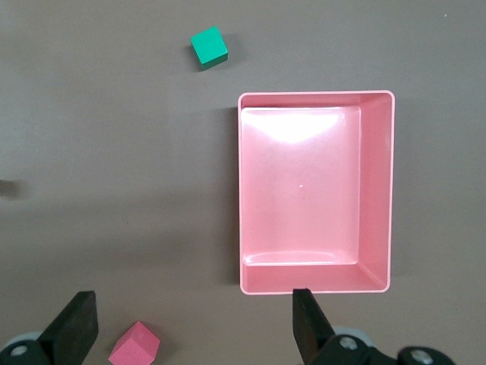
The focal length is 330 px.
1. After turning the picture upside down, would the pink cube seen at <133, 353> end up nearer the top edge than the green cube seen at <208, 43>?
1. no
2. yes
2
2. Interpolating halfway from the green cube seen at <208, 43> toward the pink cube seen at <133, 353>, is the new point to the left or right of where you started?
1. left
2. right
1
